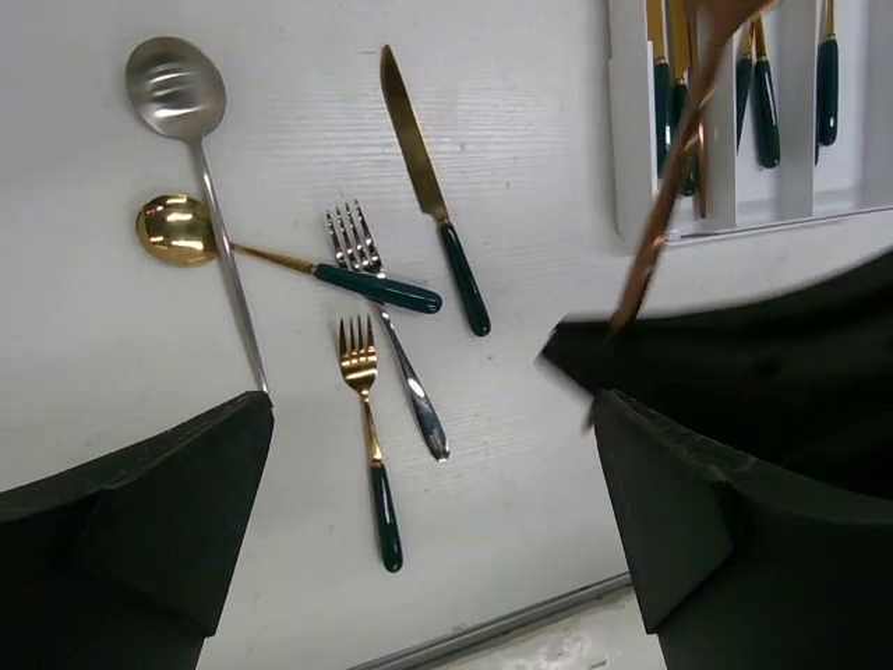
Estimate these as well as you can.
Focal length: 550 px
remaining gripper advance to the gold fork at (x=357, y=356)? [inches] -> 5.5in
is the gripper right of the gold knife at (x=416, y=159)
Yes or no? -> yes
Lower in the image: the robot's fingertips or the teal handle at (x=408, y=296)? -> the robot's fingertips
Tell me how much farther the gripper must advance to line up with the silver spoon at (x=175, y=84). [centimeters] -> 20.5cm
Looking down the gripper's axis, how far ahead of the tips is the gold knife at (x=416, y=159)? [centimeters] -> 23.4cm
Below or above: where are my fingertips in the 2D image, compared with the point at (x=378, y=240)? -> below
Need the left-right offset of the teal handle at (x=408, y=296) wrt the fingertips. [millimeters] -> 21mm to the left
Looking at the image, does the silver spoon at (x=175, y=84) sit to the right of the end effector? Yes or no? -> no
